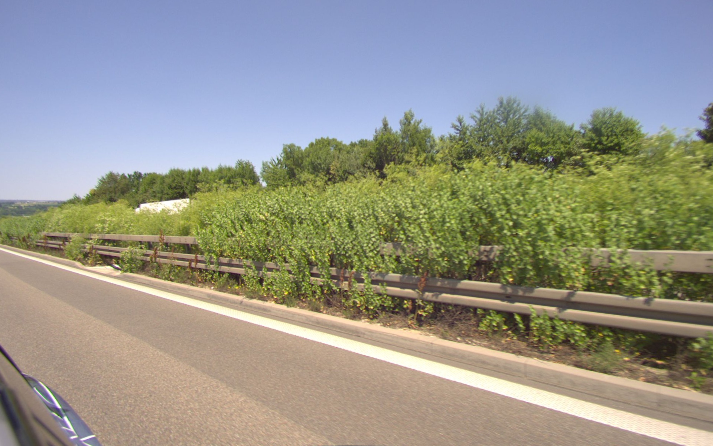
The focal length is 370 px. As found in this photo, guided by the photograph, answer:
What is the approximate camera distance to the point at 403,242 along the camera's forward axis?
4919 millimetres

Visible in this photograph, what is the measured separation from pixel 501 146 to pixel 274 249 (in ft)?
92.3

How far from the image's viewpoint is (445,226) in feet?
16.1

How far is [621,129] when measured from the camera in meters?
24.6

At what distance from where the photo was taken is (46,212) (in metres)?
25.1

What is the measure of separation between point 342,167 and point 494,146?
16.5 meters

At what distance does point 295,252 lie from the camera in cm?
645

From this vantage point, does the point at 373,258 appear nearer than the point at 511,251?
No

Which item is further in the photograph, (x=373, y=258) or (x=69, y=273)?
(x=69, y=273)

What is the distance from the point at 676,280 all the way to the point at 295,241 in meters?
5.09

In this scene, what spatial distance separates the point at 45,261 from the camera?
17.1 metres

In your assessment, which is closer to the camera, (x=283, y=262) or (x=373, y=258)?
(x=373, y=258)

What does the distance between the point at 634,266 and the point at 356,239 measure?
11.4 feet

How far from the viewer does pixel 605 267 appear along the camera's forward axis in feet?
12.0

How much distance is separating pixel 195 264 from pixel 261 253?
214 centimetres

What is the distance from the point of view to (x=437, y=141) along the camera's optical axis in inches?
246

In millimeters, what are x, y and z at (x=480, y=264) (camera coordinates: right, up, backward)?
(1585, -507, -4527)

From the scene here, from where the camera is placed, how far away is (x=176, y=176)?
69410mm

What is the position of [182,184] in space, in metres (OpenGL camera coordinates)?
(-31.49, 6.75, -69.07)

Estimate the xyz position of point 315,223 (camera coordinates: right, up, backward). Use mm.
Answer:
(-612, -32, -6454)

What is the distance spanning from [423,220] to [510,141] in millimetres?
29700

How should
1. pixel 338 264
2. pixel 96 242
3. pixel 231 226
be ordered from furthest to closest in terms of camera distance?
pixel 96 242
pixel 231 226
pixel 338 264

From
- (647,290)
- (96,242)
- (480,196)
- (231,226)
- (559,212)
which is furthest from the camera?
(96,242)
